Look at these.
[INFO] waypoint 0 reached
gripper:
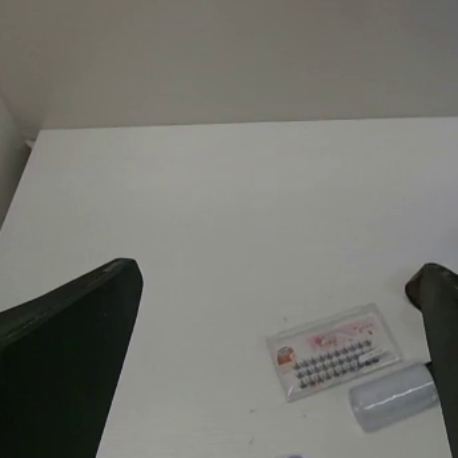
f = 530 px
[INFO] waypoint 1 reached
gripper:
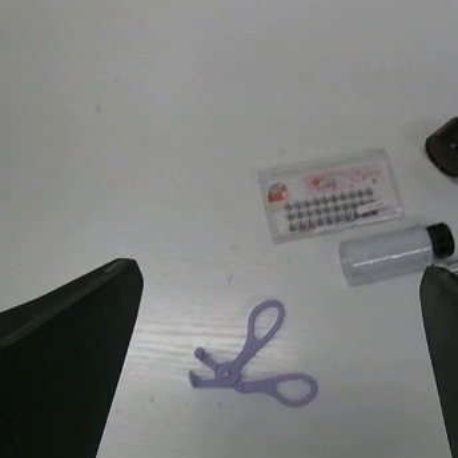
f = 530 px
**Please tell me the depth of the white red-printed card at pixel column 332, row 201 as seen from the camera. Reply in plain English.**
From where the picture was taken, the white red-printed card at pixel column 332, row 201 is about 45.9 centimetres away.

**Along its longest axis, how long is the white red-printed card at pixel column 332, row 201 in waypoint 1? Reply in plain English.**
The physical length of the white red-printed card at pixel column 332, row 201 in waypoint 1 comes to roughly 12.0 centimetres.

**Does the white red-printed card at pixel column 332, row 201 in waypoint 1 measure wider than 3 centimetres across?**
Yes.

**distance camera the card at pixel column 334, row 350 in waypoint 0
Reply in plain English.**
From where the picture was taken, the card at pixel column 334, row 350 in waypoint 0 is about 50.1 centimetres away.

